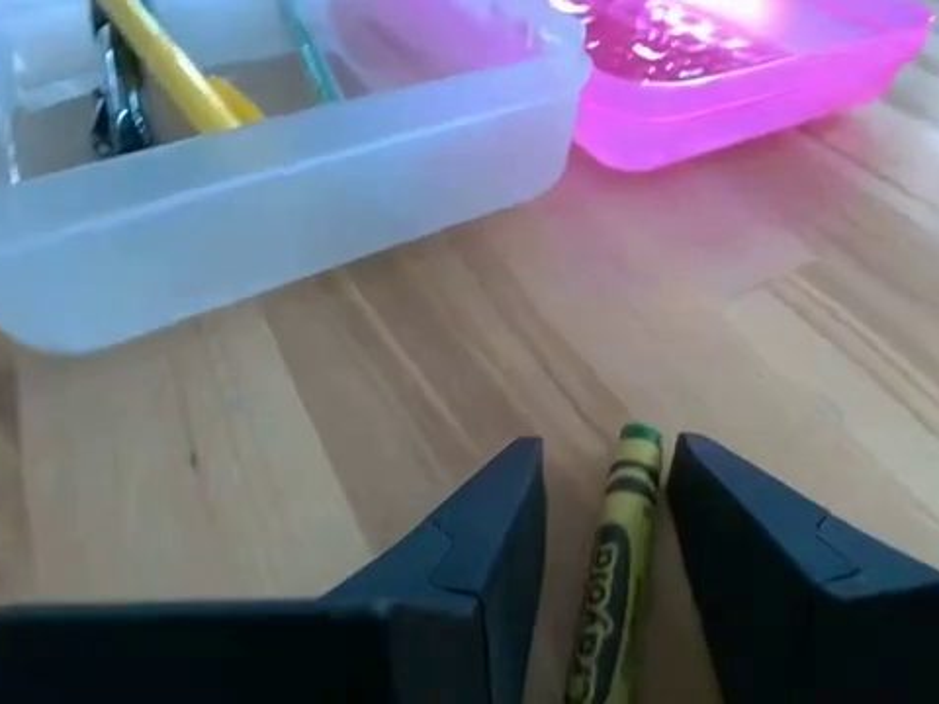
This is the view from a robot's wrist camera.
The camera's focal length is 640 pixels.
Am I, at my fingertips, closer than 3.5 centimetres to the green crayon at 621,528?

yes

